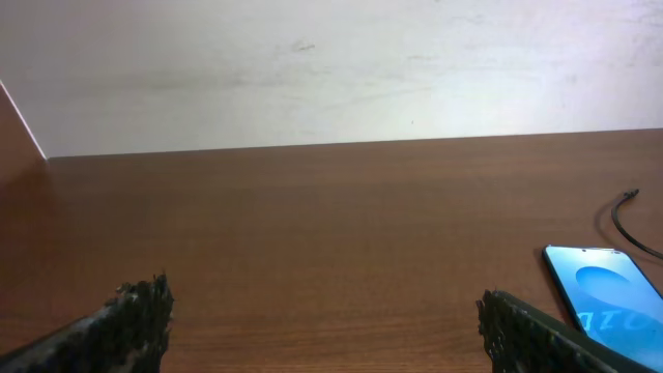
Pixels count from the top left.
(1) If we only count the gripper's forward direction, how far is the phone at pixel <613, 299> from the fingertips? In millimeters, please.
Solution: That'd be 145 millimeters.
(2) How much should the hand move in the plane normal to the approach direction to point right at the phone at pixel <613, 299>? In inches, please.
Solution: The gripper should go 9.6 inches right and 5.6 inches down.
